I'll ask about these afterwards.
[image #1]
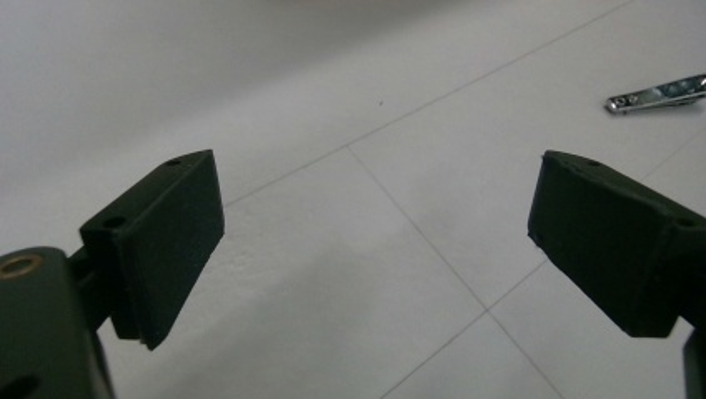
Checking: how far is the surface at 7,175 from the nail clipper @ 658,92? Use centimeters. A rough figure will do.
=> ~31 centimeters
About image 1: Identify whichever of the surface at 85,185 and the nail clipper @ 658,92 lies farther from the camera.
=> The nail clipper @ 658,92
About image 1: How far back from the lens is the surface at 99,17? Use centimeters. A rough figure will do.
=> ~21 centimeters
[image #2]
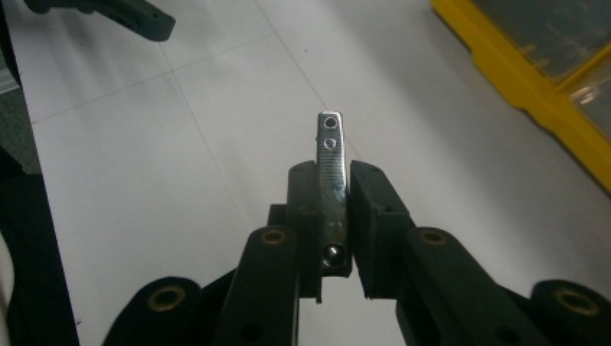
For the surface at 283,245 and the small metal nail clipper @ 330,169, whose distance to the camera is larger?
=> The small metal nail clipper @ 330,169
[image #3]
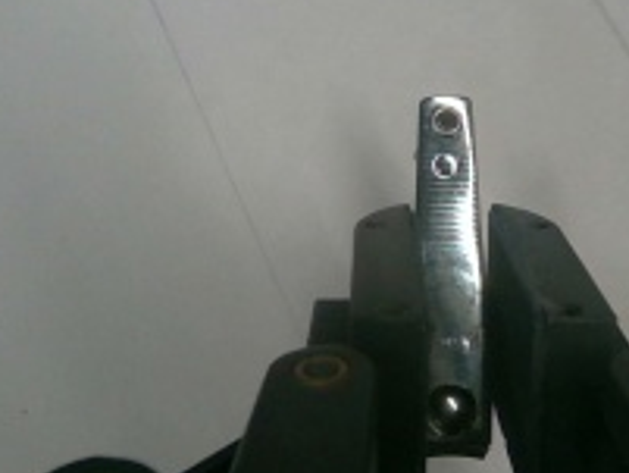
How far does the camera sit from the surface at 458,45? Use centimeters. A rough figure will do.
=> ~15 centimeters
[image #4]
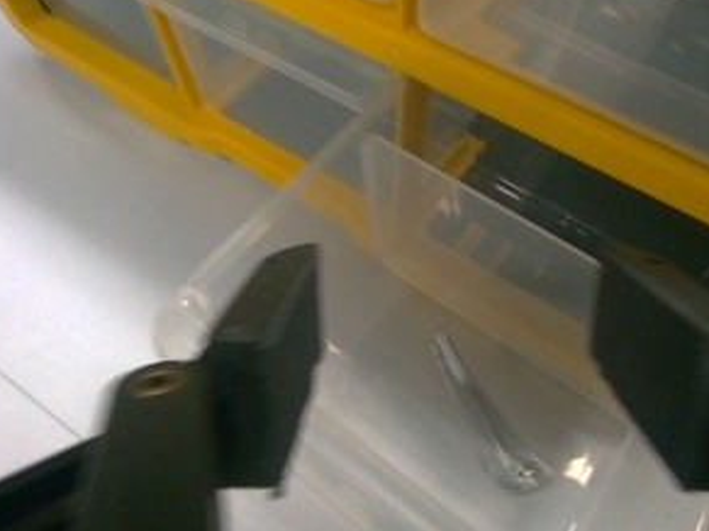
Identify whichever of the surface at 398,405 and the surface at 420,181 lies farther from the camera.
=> The surface at 398,405
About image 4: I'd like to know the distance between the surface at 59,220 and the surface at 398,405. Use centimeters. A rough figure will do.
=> ~19 centimeters
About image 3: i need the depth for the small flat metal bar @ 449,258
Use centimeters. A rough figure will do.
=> ~9 centimeters
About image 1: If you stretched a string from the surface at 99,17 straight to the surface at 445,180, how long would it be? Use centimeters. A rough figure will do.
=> ~22 centimeters
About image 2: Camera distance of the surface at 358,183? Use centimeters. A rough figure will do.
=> ~9 centimeters
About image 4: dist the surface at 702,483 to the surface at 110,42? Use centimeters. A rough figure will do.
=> ~31 centimeters
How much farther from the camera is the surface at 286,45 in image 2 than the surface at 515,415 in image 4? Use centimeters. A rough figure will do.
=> 6 centimeters
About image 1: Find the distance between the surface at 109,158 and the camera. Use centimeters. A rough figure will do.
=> ~16 centimeters
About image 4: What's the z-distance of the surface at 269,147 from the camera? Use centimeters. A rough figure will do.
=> ~25 centimeters
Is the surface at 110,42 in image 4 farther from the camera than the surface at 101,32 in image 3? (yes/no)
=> Yes
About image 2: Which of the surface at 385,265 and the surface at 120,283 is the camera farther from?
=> The surface at 120,283
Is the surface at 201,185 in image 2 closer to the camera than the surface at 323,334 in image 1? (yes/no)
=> No
